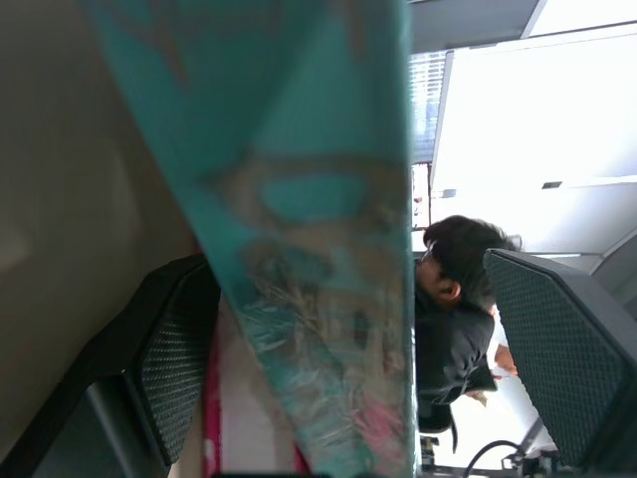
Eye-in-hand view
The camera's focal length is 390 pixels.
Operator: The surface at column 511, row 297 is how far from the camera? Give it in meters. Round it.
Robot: 0.09 m
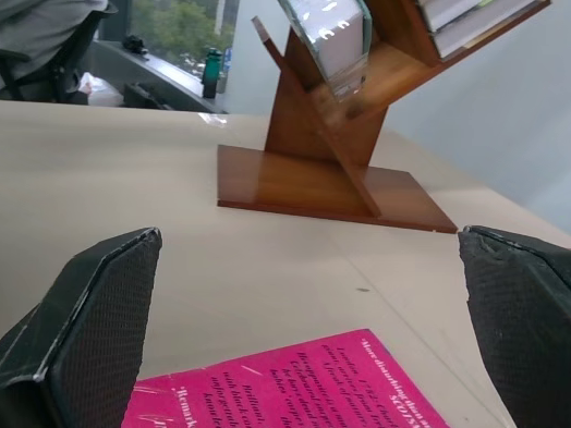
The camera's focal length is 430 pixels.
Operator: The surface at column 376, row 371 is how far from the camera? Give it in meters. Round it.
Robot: 0.26 m
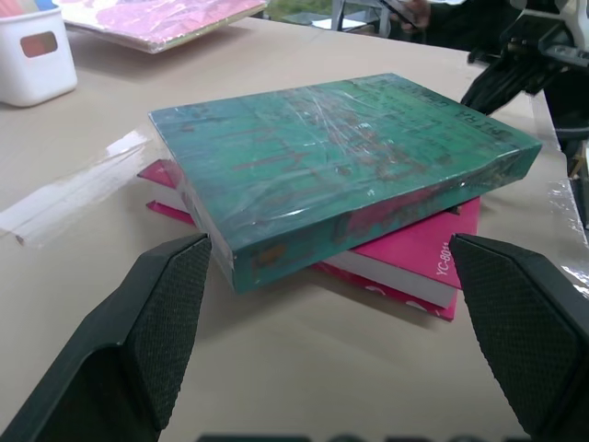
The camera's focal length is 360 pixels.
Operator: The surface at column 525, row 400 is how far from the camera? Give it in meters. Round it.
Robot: 0.07 m
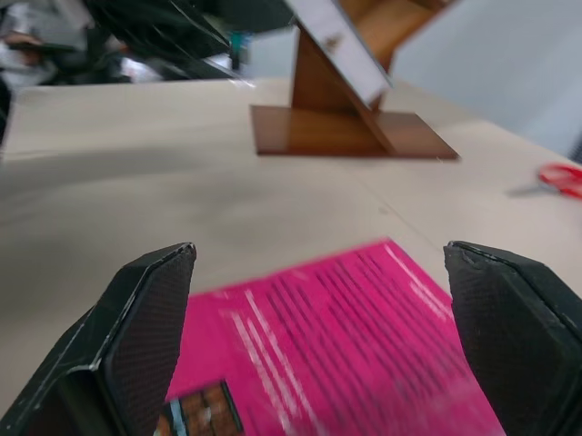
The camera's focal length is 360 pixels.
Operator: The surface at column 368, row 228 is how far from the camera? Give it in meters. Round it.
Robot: 0.34 m
